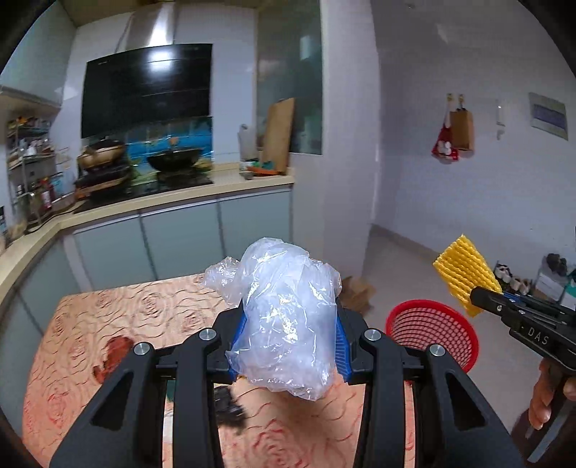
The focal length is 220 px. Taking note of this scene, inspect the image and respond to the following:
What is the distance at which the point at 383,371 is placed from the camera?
0.056 meters

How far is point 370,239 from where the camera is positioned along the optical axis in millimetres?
2286

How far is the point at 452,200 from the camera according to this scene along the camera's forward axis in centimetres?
154.0

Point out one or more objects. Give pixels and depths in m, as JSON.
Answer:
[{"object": "crumpled plastic bag", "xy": [284, 313], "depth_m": 0.088}]

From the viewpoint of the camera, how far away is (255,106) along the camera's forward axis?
1356mm

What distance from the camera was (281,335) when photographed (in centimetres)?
8.5

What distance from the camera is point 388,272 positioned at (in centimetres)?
169.2

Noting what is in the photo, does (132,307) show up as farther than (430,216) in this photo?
No

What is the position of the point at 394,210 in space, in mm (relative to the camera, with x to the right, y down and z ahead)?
(1145, -306, 2174)

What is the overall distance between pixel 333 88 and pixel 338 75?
0.077 metres

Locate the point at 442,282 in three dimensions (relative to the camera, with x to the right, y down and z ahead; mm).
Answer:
(1296, 360, 1507)

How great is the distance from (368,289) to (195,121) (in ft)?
4.792

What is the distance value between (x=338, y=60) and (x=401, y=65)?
1.595m

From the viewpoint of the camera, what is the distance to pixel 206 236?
0.986m

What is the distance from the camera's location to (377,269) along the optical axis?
5.703 ft

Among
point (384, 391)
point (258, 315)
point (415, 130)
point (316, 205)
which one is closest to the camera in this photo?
point (384, 391)

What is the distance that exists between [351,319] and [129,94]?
1.500 meters

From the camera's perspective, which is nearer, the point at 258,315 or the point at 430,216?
the point at 258,315
